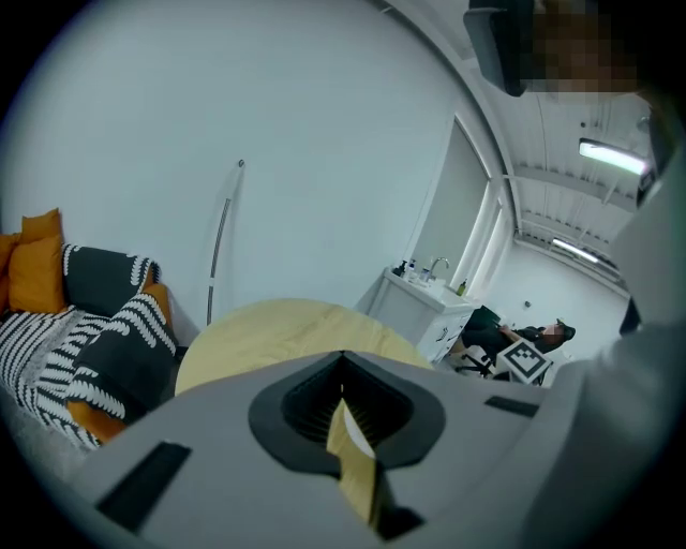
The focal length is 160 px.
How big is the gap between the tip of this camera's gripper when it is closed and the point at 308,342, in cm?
29.7

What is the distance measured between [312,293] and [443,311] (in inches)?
28.88

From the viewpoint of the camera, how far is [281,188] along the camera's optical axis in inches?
25.46

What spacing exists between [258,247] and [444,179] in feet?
5.340

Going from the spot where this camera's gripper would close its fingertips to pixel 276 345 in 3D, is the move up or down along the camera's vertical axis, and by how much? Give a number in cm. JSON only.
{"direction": "down", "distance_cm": 10.4}

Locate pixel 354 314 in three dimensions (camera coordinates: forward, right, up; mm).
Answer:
(569, 36, -146)

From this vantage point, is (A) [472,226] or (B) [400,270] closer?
(B) [400,270]

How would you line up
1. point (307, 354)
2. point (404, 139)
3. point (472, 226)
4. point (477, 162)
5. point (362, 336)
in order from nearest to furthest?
point (307, 354), point (362, 336), point (404, 139), point (477, 162), point (472, 226)

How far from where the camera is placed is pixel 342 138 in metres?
0.665

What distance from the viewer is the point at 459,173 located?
1332mm

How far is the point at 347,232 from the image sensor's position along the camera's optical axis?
888 mm

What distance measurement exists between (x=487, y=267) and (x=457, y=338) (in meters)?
2.241

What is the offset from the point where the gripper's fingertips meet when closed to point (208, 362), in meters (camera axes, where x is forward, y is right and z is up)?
(0.107, -0.249, -0.105)

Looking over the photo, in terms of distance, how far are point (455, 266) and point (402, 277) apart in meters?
1.487

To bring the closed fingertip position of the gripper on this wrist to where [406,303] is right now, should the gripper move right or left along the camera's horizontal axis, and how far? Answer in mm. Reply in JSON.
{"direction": "right", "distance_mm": 384}

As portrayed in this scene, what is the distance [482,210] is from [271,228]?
9.150ft

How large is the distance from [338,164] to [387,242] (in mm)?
574

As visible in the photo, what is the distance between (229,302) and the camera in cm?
72.4

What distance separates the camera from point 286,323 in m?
0.410

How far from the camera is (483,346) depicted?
1.238 m

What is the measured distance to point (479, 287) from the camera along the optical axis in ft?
9.192

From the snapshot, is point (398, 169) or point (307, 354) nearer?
point (307, 354)

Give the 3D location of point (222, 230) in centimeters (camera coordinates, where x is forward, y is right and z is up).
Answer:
(55.8, -49.5, 18.0)

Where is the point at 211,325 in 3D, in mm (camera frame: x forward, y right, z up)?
(299, -300, -116)

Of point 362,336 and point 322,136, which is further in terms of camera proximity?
point 322,136

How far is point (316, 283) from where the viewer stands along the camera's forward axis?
92.5 centimetres

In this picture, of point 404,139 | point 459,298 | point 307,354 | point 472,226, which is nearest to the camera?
point 307,354
